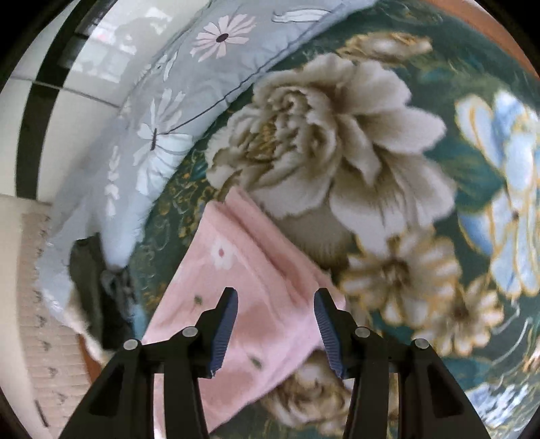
Q1. Depth comparison between point (431,282) and point (328,151): which is farther?
A1. point (328,151)

Q2. Depth comparison between point (232,122) and point (414,114): which is farther?
A2. point (232,122)

Q3. Depth comparison between point (252,153) and point (412,120): which is farther?
A3. point (252,153)

Q4. What's the depth to point (284,227), in m?
A4. roughly 0.151 meters

